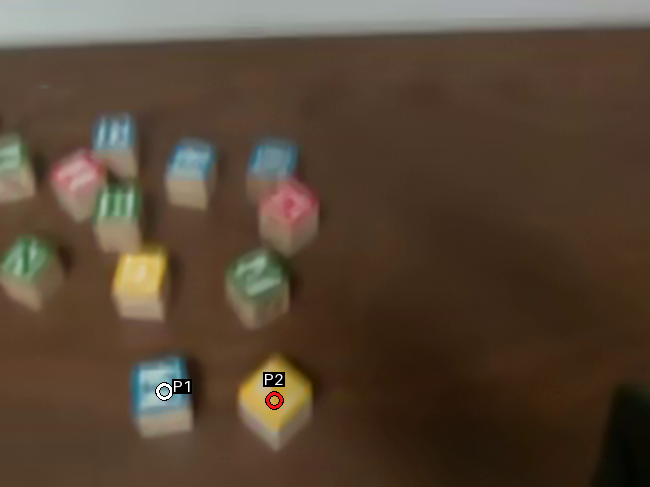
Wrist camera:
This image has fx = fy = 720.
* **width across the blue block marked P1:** 3.3 cm
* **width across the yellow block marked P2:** 4.3 cm
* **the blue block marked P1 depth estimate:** 40.2 cm
